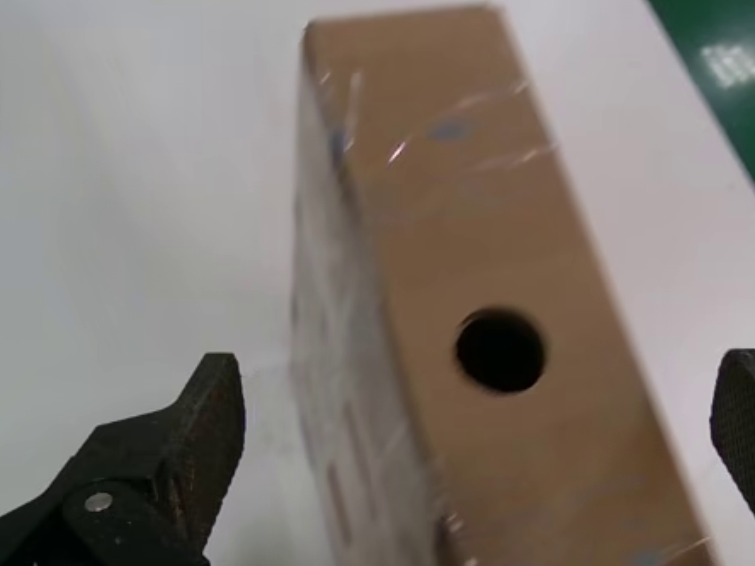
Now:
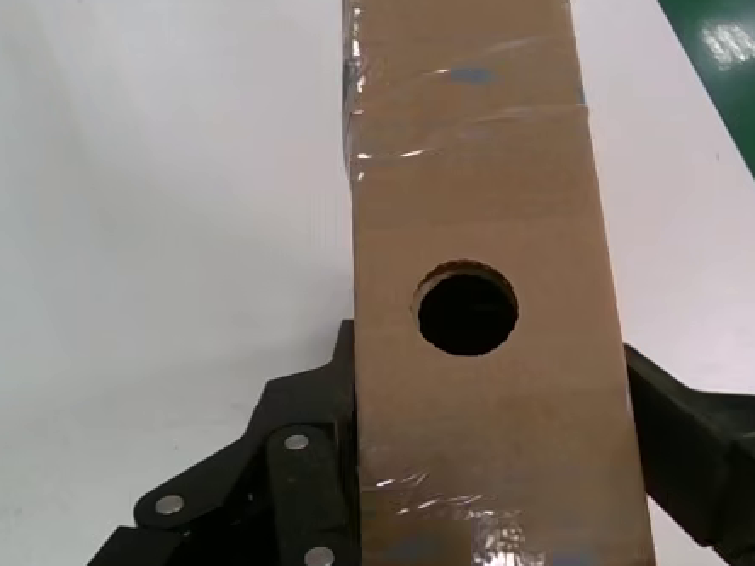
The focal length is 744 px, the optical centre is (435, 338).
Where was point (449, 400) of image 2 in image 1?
[494, 430]
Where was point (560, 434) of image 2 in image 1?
[601, 461]
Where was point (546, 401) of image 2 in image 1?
[587, 430]
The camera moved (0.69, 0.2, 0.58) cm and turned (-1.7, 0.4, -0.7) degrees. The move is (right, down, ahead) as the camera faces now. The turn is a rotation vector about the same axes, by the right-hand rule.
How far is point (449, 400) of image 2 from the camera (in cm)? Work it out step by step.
Same point in image 1: (494, 430)
Lens distortion: small
With the camera's turn undone = (494, 430) rotated by (1.7, -0.4, 0.7) degrees = (488, 408)
Disparity in x = 488 - 449 = 39 px
Pixels from centre = 488 - 435 = 53 px
Depth = (focal length * move right - pixels from centre * move ahead) / disparity = (744 * 0.69 - 53 * 0.58) / 39 = (513.36 - 30.74) / 39 = 482.62 / 39 = 12.4 cm
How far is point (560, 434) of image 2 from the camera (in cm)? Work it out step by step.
Same point in image 1: (601, 461)
Lens distortion: small
With the camera's turn undone = (601, 461) rotated by (1.7, -0.4, 0.7) degrees = (593, 440)
Disparity in x = 593 - 560 = 33 px
Pixels from centre = 593 - 435 = 158 px
Depth = (focal length * move right - pixels from centre * move ahead) / disparity = (744 * 0.69 - 158 * 0.58) / 33 = (513.36 - 91.64) / 33 = 421.72 / 33 = 12.8 cm
